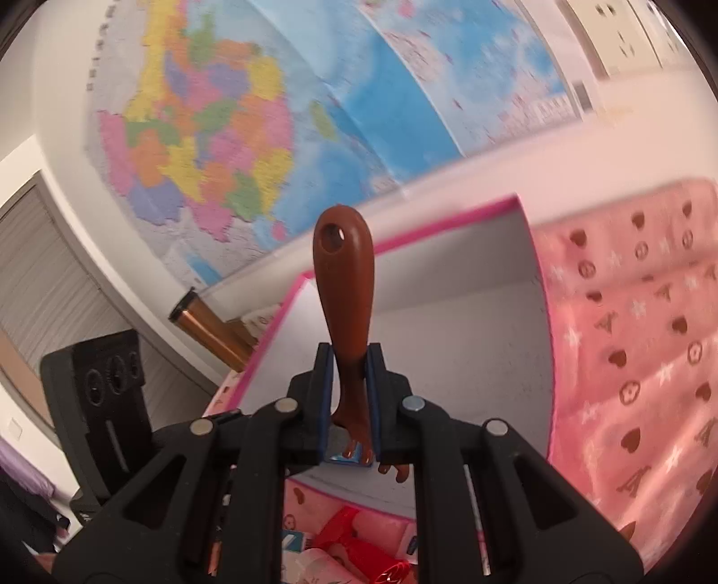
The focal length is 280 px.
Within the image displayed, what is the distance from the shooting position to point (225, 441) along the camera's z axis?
0.219ft

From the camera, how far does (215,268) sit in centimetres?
56.1

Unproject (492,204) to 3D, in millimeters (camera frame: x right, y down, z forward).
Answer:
(125, -68, 212)

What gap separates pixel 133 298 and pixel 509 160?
1605 millimetres

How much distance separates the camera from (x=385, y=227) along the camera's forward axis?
328mm

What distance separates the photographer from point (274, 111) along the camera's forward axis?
0.867 feet

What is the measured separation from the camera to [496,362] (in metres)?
0.224

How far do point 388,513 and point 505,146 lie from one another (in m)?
0.299

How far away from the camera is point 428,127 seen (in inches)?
8.84

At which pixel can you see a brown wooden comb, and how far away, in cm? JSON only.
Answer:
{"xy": [346, 287], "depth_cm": 8.4}

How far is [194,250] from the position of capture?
0.552m

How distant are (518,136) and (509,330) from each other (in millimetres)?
185

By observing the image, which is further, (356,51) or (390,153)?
(390,153)

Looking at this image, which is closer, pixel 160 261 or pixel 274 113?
pixel 274 113

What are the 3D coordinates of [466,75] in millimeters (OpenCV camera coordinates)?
(102, -179, 174)

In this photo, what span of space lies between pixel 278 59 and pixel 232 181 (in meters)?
0.197

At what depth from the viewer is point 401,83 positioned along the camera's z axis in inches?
7.96
